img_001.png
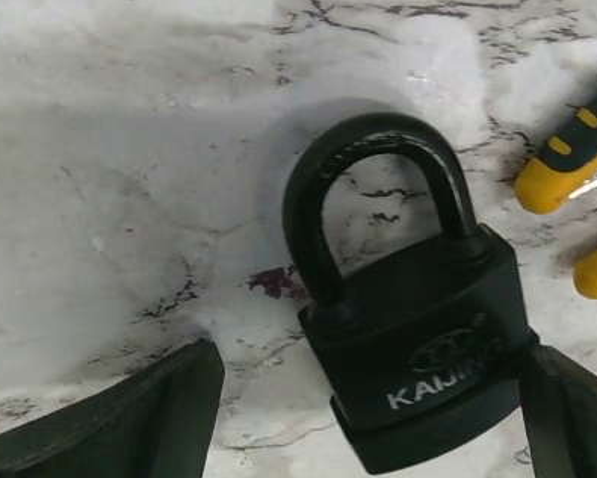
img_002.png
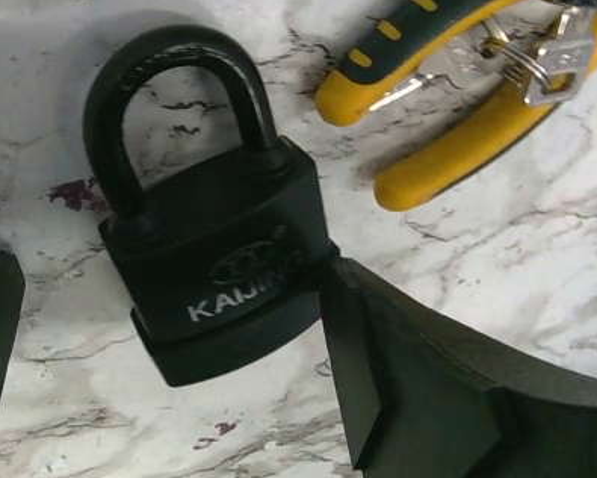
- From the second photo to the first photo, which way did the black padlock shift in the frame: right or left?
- right
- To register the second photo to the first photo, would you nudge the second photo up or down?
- down
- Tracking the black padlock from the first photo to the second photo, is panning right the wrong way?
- yes
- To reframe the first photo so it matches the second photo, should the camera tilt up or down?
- down
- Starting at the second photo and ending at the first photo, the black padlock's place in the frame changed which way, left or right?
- right
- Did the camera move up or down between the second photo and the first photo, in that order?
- up
